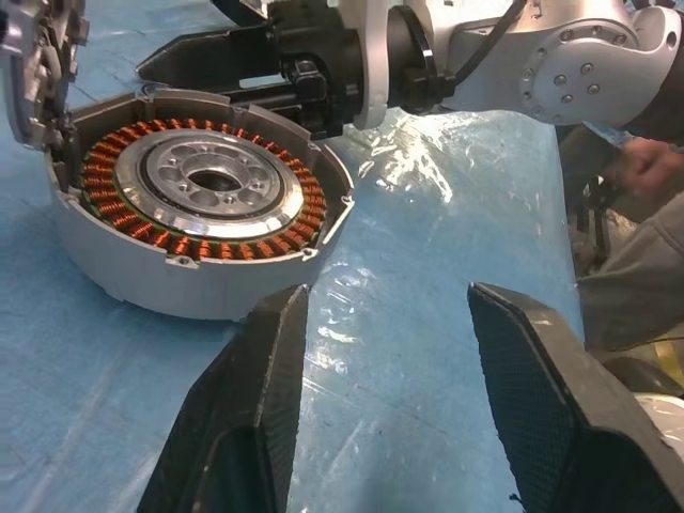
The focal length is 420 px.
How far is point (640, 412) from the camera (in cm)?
6.0
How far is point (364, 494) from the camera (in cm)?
11.3
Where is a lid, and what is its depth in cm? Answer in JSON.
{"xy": [29, 95], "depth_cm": 8.8}
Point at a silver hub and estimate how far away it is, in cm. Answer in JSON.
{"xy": [210, 184], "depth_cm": 14.4}
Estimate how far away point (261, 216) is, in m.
0.133
